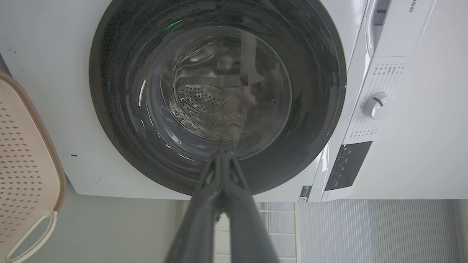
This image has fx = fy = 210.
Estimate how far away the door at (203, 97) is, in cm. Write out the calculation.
Actual span ≈ 49.4 cm
Opposite edges: (91, 97), (344, 97)
Span in pixels = 344 − 91 = 253 px
Depth = focal length × actual span / span in pixels = 210 × 49.4 / 253 = 41.0 cm
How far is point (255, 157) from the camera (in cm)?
50.3
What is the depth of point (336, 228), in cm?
186.4
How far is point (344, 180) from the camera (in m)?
0.561
